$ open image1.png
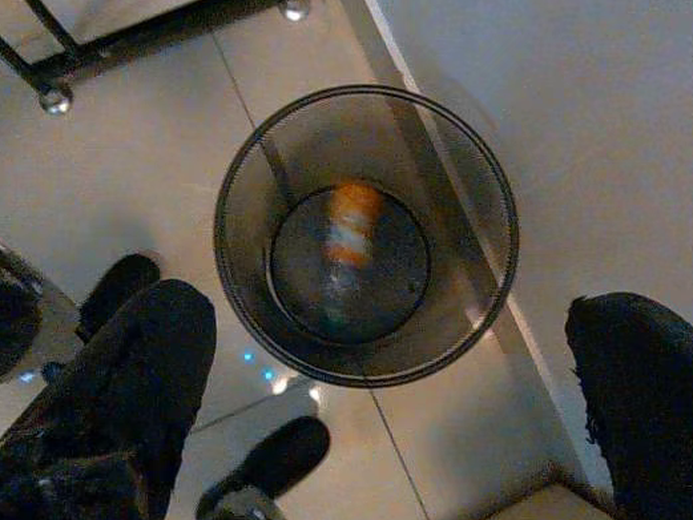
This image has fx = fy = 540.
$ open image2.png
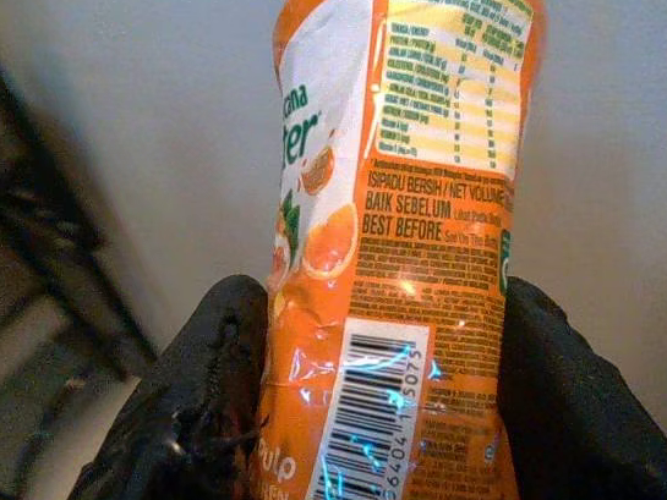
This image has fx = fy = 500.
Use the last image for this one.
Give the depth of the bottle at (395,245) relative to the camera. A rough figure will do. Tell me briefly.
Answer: The depth of the bottle at (395,245) is 7 centimetres.
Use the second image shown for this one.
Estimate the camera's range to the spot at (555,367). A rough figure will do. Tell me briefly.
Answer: The camera depth at the spot at (555,367) is 7 centimetres.
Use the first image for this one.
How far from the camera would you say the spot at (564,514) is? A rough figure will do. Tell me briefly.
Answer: The spot at (564,514) sits 58 centimetres from the camera.
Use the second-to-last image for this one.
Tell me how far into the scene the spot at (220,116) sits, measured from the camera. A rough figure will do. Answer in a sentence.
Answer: Looking through the camera, the spot at (220,116) is about 65 centimetres away.
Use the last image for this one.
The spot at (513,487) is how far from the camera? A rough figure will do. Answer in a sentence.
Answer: The distance from the camera to the spot at (513,487) is 7 centimetres.
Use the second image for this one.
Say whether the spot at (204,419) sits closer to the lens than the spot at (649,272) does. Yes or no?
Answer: yes
